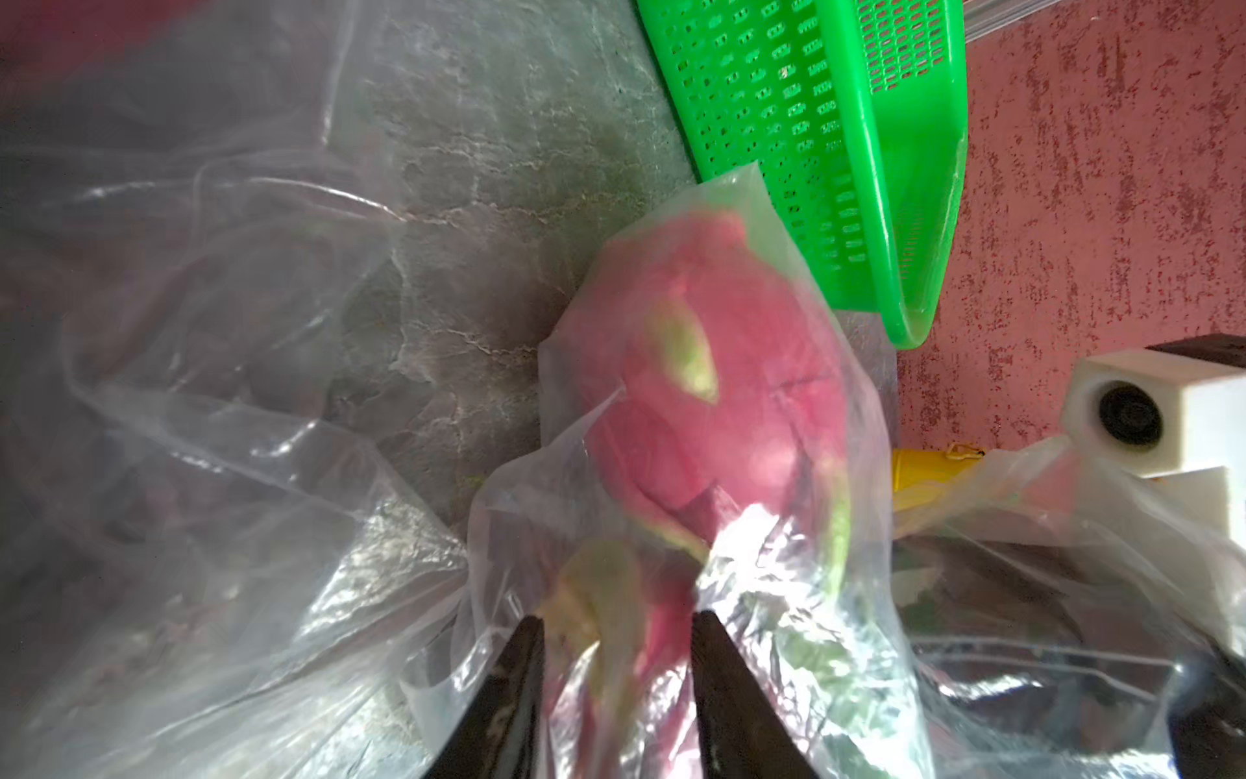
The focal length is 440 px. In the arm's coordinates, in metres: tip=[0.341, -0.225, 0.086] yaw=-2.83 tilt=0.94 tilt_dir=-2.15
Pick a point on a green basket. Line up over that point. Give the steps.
Green basket: pixel (815, 87)
Where the gripper would land: (619, 633)
Error right in the image ~ 0.107 m
Error up in the image ~ 0.169 m
Image right, in the arm's axes = (cos(yaw), sin(yaw)) = (cos(-2.83), sin(-2.83)) = (-0.952, -0.307)
Image up, in the arm's axes = (-sin(yaw), cos(yaw)) = (0.307, -0.952)
Move = error right * image right + error up * image up = 0.107 * (-0.952, -0.307) + 0.169 * (0.307, -0.952) = (-0.050, -0.194) m
Target = tip + move = (0.341, -0.225) + (-0.050, -0.194) = (0.291, -0.419) m
Distance to move = sqrt((-0.050)**2 + (-0.194)**2) = 0.200 m
Lined up before the move (within 0.02 m)? 0.200 >= 0.02, so no
